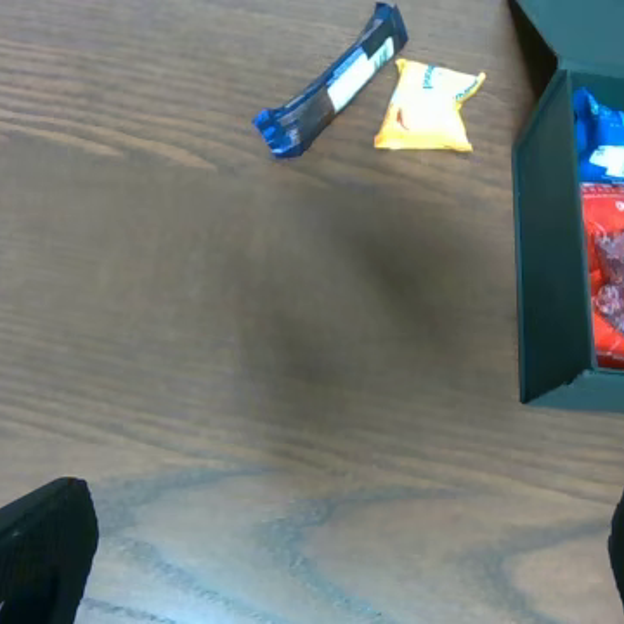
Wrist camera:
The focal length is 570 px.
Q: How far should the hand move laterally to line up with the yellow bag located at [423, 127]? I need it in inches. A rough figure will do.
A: It's 2 inches to the right.
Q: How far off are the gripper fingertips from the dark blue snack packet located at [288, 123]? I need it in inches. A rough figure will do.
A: Something like 12 inches.
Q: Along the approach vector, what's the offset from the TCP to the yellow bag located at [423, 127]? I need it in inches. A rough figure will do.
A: 12 inches more.
